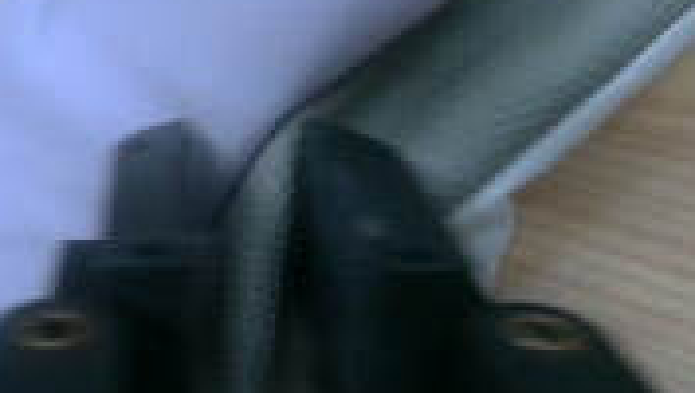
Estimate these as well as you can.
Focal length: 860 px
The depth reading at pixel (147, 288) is 7.1 cm.
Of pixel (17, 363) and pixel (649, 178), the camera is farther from pixel (649, 178).
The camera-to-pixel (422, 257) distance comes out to 7.6 cm.
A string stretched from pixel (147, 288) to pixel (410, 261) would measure 2.2 cm.
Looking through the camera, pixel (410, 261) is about 7.6 cm away.
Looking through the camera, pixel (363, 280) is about 7.4 cm away.
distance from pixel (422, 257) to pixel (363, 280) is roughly 0.6 cm
